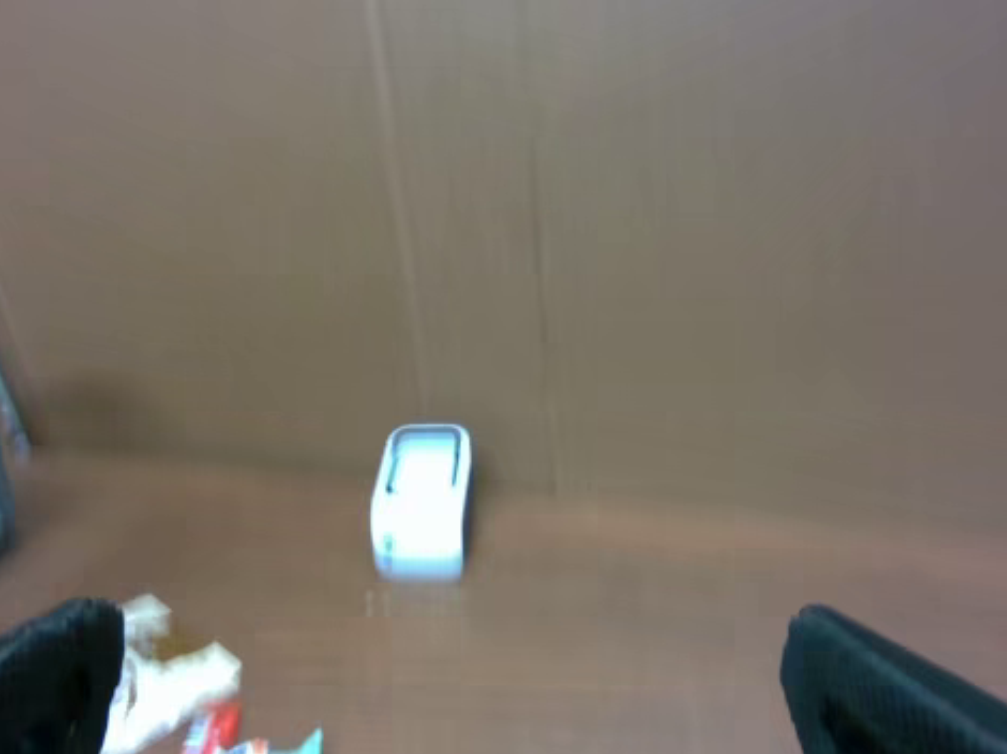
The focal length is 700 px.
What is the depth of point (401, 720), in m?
0.52
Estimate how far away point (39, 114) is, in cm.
80.0
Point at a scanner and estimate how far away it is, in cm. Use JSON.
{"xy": [425, 504], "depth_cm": 66.8}
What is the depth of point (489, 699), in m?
0.52
